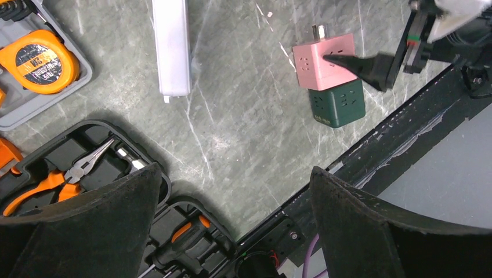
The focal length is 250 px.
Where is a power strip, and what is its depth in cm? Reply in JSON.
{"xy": [168, 53], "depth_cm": 24.1}
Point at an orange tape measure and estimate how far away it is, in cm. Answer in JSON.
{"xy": [38, 60], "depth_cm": 25.7}
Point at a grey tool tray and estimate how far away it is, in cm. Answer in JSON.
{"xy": [24, 103], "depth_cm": 27.0}
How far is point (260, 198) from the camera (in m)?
0.412
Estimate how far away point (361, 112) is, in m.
0.346
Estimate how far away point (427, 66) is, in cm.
42.9
